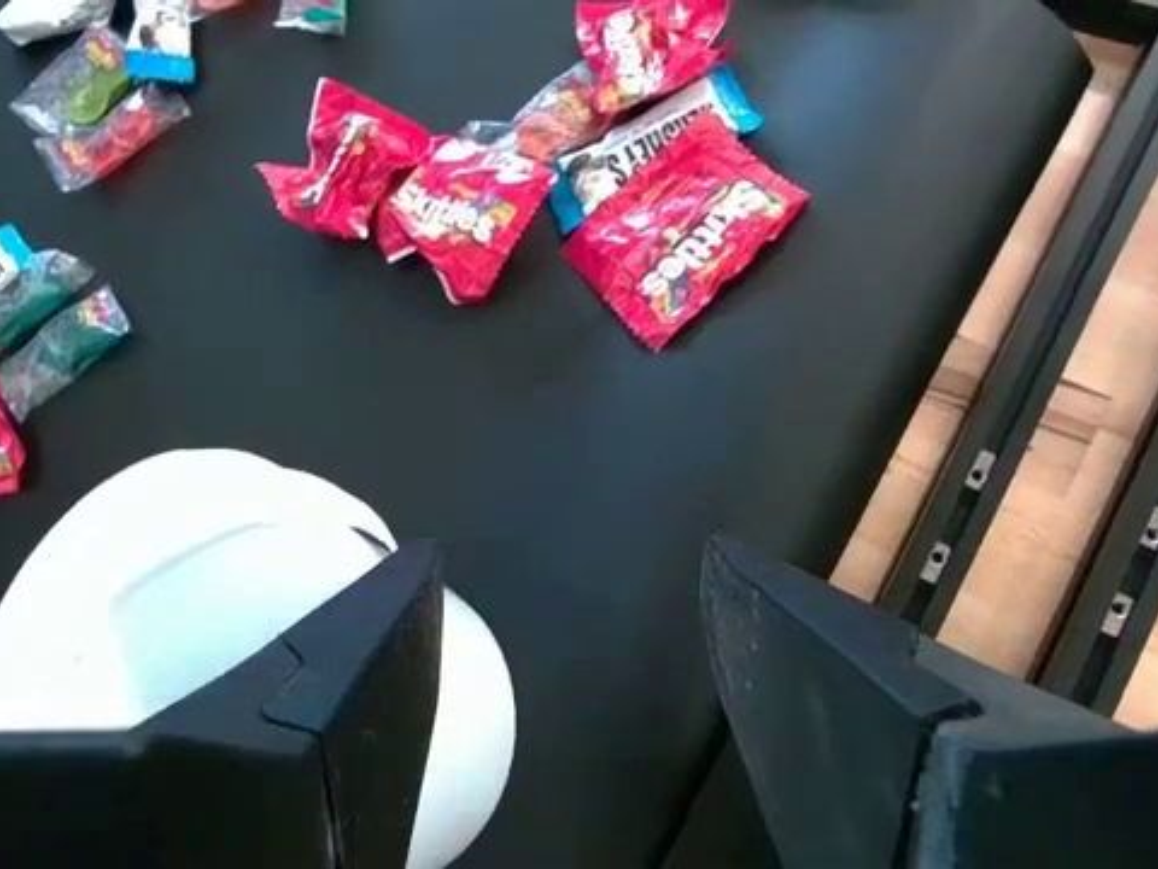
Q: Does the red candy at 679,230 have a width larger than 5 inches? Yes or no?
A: no
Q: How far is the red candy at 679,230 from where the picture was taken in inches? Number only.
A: 12.3
